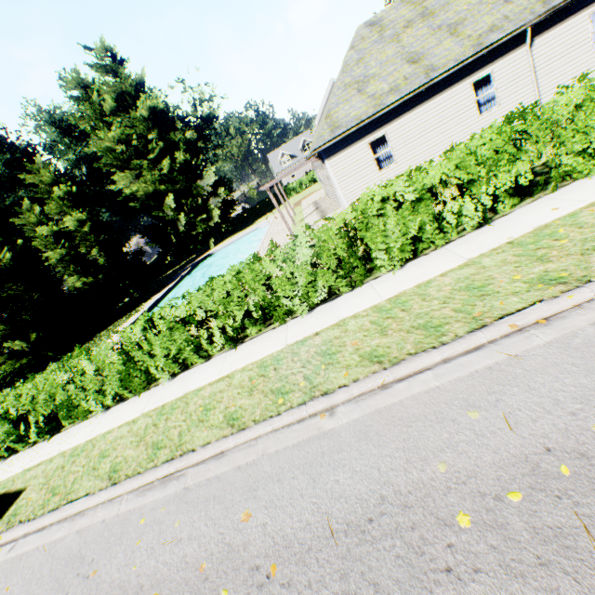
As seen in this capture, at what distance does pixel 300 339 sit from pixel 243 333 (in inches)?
110

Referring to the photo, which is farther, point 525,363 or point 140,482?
point 140,482

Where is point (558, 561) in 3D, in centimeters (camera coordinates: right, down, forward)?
(181, 184, 206)

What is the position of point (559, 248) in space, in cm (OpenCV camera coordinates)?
(411, -77, 467)

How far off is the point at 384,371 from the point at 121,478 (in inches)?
198

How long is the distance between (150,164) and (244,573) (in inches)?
1614

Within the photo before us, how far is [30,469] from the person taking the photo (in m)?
7.65

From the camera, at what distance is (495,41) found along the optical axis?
12.5 meters

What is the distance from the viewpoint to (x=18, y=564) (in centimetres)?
492

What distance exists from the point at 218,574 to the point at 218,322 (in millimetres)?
5000

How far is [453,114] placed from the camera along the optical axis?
45.2 feet

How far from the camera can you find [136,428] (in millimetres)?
6680

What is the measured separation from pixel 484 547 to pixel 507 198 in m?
6.55

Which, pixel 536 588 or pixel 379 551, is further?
pixel 379 551

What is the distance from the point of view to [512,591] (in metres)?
2.05

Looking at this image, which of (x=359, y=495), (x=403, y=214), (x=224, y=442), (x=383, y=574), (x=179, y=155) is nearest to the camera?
(x=383, y=574)

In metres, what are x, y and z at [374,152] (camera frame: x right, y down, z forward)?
(3.80, -7.16, 14.73)

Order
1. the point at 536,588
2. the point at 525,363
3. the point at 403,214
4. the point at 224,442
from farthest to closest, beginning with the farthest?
the point at 403,214, the point at 224,442, the point at 525,363, the point at 536,588

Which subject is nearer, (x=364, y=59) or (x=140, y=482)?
(x=140, y=482)

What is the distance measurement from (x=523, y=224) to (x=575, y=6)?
46.9 feet

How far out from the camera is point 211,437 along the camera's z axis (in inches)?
198

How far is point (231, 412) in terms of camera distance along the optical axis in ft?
17.5

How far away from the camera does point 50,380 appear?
26.6ft
